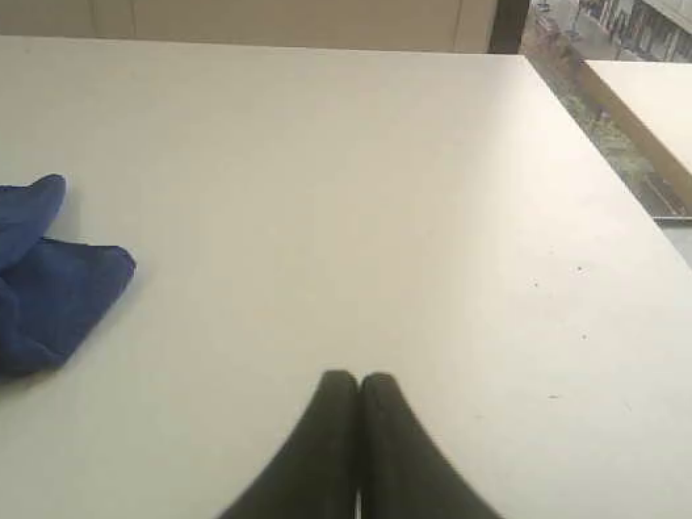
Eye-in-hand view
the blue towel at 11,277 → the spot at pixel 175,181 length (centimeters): 14.6
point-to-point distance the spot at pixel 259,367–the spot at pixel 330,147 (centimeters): 24.6
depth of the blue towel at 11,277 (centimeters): 34.9
